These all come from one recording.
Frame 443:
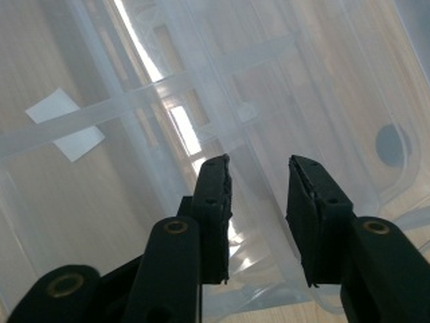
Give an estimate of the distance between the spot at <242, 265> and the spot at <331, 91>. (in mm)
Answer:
About 197 mm
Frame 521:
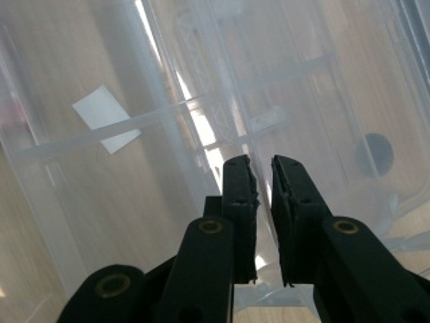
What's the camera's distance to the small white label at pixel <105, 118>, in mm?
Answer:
About 274 mm
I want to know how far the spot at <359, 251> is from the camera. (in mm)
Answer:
About 64 mm
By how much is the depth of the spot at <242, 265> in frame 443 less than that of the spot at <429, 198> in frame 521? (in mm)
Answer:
63 mm
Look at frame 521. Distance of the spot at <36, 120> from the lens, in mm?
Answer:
About 265 mm
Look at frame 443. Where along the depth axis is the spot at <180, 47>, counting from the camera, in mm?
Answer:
About 268 mm
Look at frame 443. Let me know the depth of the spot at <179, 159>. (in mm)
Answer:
About 257 mm
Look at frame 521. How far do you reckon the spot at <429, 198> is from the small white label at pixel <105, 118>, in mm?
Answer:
About 363 mm
